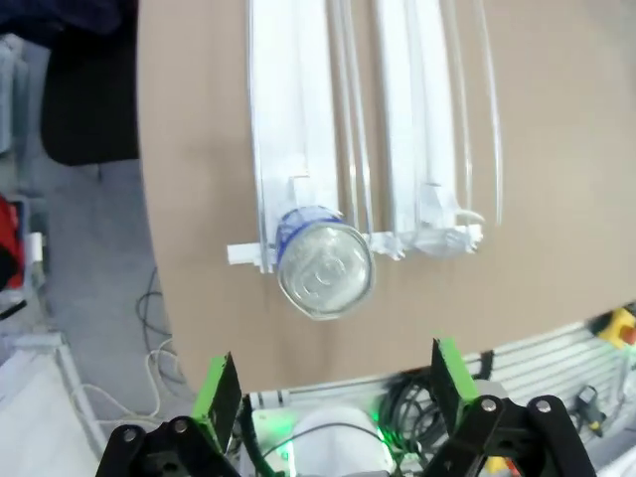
<question>Which is farther from the spot the photo was taken from, point x=112, y=237 or point x=147, y=141?</question>
<answer>point x=112, y=237</answer>
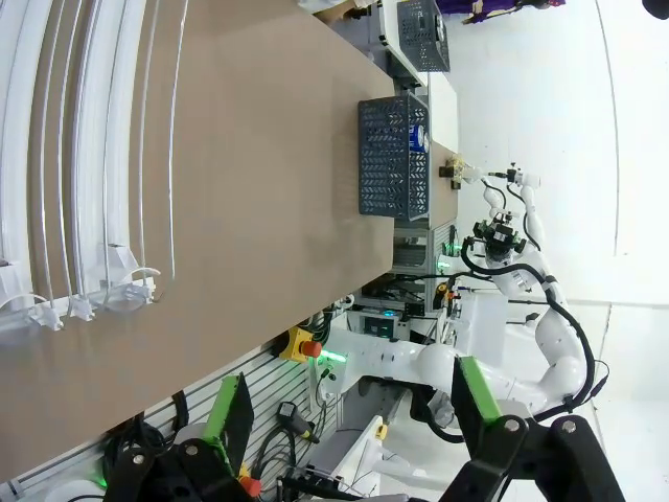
<question>Which is farther from the spot the photo was taken from, point x=445, y=274 or point x=643, y=199?</question>
<answer>point x=643, y=199</answer>
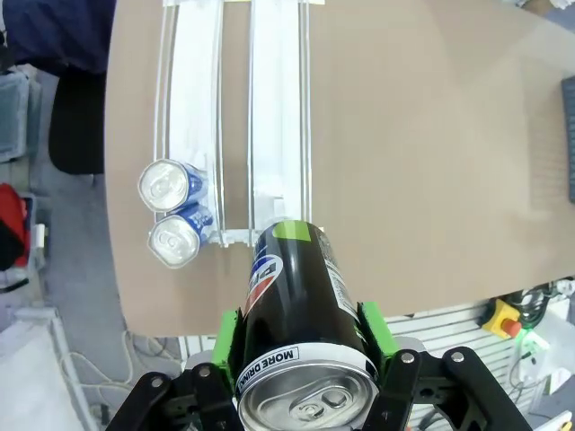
<question>Which is farther from the spot the photo was taken from, point x=546, y=343 or point x=295, y=44?</question>
<answer>point x=546, y=343</answer>
